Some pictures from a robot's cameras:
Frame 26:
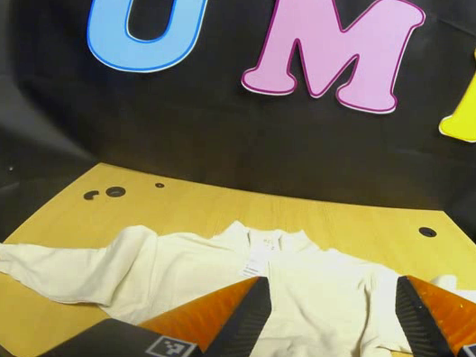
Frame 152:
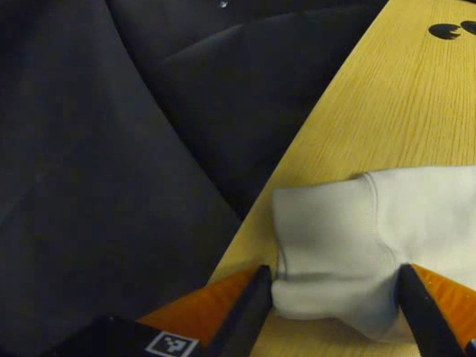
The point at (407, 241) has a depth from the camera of 13.8 centimetres.
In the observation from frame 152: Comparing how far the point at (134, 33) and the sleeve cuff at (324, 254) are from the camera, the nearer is the sleeve cuff at (324, 254).
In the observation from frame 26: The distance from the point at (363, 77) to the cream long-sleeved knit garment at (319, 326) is 57.9 centimetres.
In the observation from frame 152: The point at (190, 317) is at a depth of 10.8 centimetres.
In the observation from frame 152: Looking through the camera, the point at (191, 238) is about 54.0 centimetres away.
